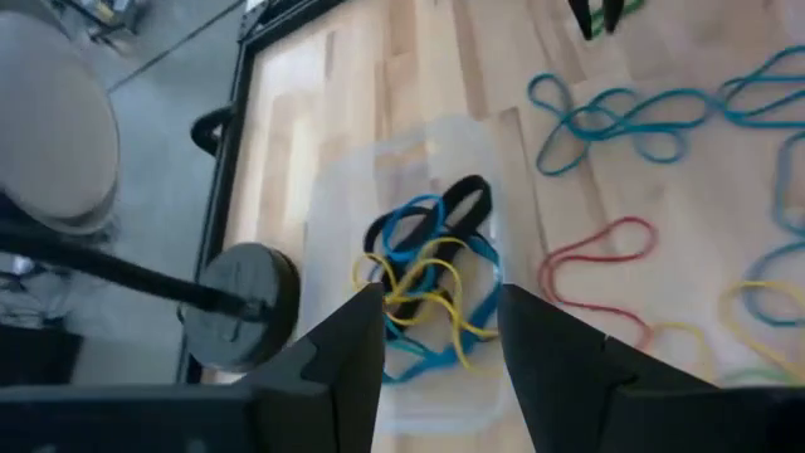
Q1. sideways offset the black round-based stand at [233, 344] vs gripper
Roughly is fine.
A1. The lateral move that lines the hand up with the black round-based stand at [233, 344] is 7 in to the left.

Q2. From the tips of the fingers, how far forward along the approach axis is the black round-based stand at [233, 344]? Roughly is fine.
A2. Projected onto the approach axis, the distance from the fingertips to the black round-based stand at [233, 344] comes to 8 in.

